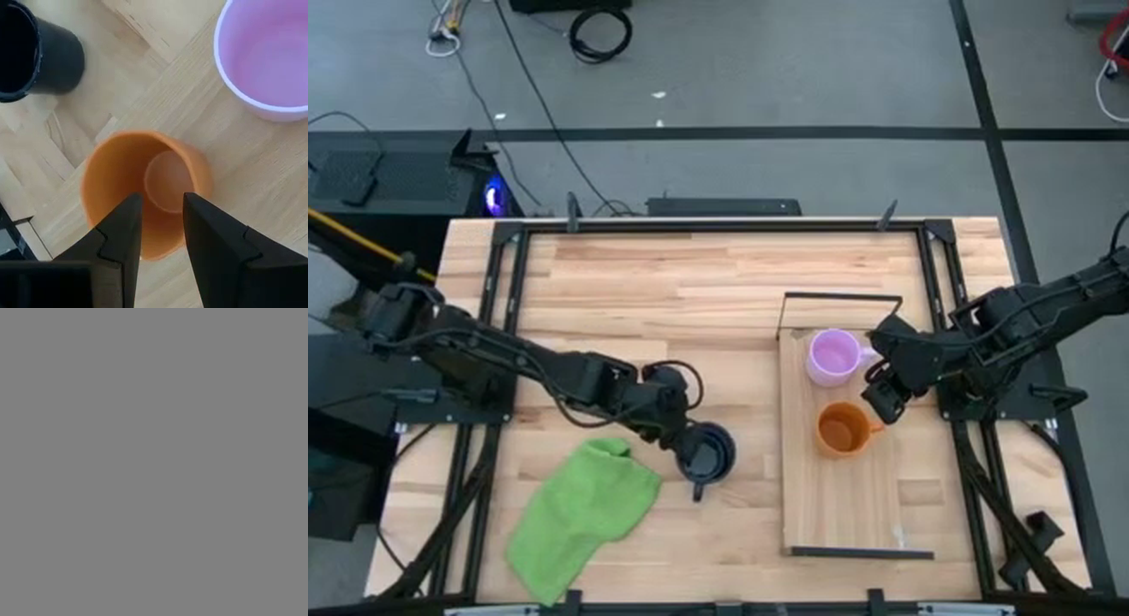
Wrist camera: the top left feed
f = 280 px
how far up or down should you move the gripper, in its own frame, to line up on the purple mug at (x=304, y=51)? No need to be exact. Answer: Go 6 centimetres up.
Is the purple mug at (x=304, y=51) still farther away than 10 centimetres along the line the tool tip is pointing? Answer: Yes.
How far does the hand have to reach forward to get level with the orange mug at (x=146, y=183)? No need to be exact. Answer: 15 centimetres or so.
Does the purple mug at (x=304, y=51) lie on the left-hand or right-hand side of the gripper? Answer: I'd say right.
